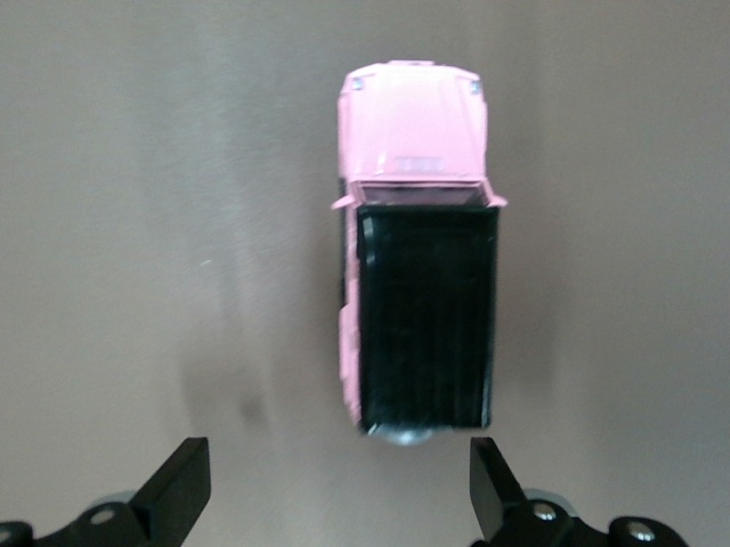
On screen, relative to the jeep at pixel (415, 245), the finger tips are lower.
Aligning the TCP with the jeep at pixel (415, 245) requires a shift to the right.
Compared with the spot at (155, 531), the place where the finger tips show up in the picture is higher.
